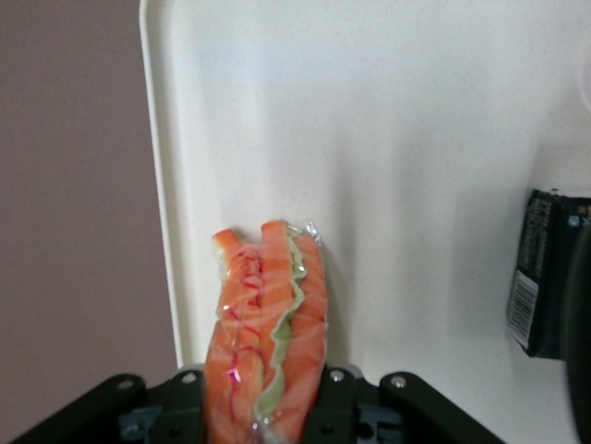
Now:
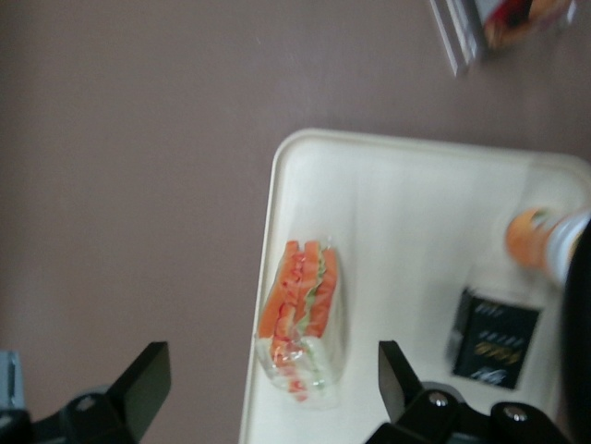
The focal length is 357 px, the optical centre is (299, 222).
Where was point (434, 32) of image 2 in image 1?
out of view
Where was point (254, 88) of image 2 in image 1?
out of view
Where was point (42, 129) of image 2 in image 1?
out of view
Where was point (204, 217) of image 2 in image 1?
[65, 154]
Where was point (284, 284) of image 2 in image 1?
moved
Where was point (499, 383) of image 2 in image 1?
out of view
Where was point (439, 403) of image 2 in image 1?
on the gripper
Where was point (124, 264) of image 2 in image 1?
out of view
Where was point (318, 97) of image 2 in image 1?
out of view
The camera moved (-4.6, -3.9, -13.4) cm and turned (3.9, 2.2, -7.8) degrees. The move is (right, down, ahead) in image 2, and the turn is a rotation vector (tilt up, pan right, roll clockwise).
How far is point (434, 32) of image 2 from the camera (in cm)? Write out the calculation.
In image 1: out of view, so can't triangulate
Depth by eye ≈ 28.8 cm
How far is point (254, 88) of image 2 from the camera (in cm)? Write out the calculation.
In image 1: out of view, so can't triangulate
Depth by eye ≈ 31.3 cm
